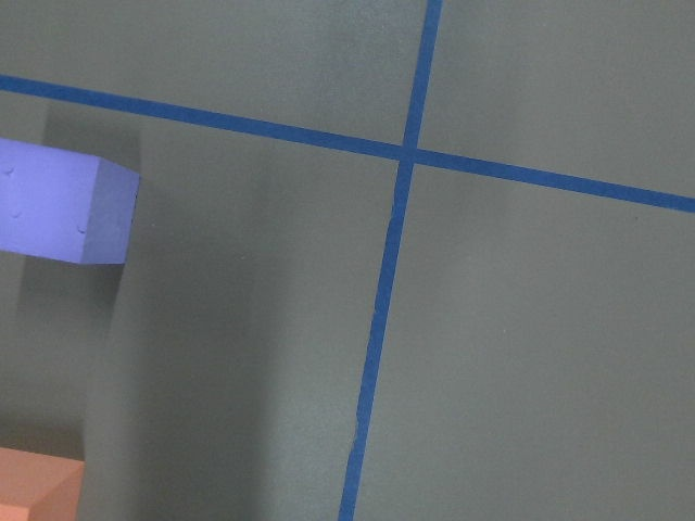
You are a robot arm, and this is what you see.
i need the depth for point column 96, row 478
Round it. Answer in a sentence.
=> From the lens, point column 96, row 478 is about 33 centimeters away.
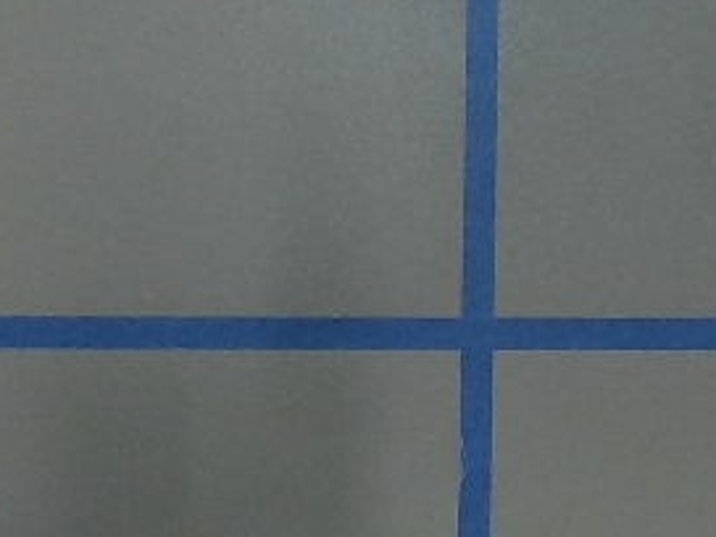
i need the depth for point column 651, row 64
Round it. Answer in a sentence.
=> From the lens, point column 651, row 64 is about 38 centimeters away.
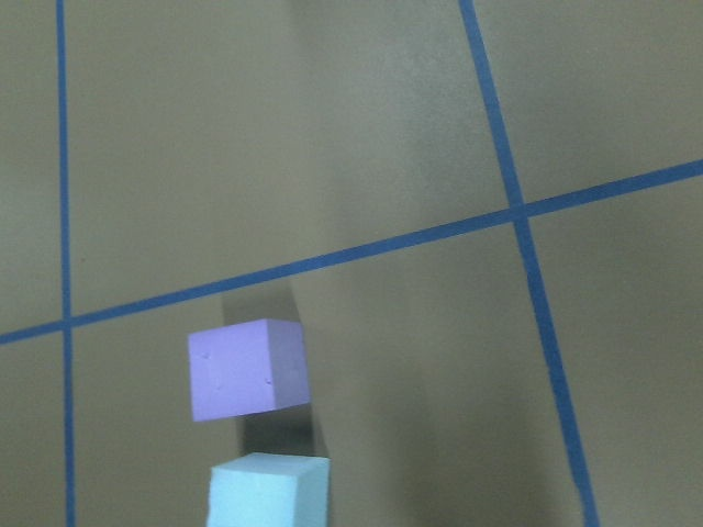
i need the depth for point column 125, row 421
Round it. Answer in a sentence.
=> From the lens, point column 125, row 421 is about 45 centimeters away.
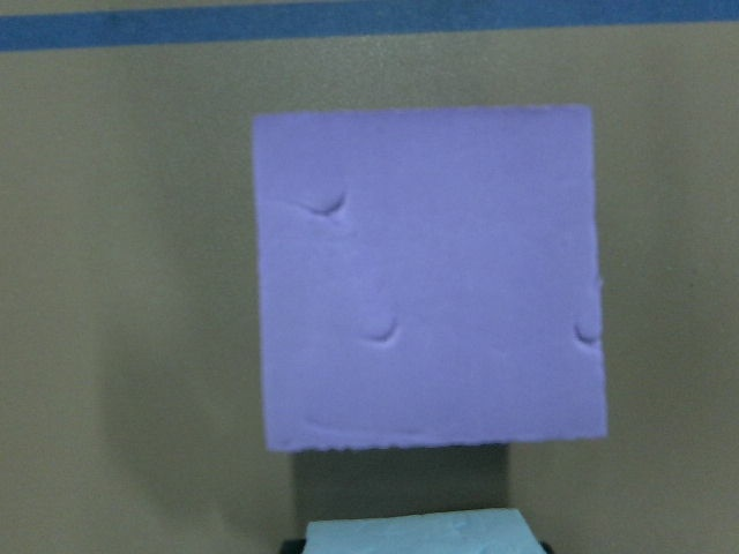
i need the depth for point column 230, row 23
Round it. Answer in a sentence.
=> From the lens, point column 230, row 23 is about 15 centimeters away.
